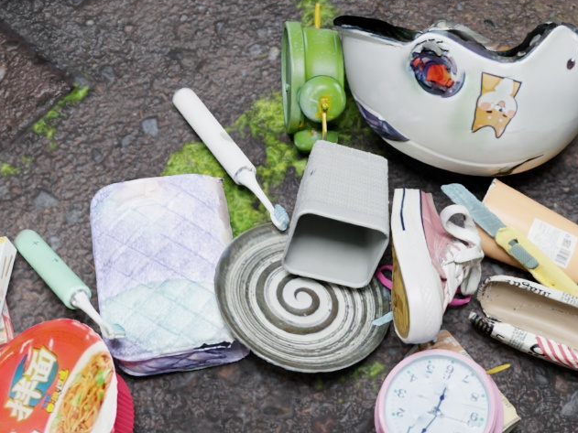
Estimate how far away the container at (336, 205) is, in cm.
83.8
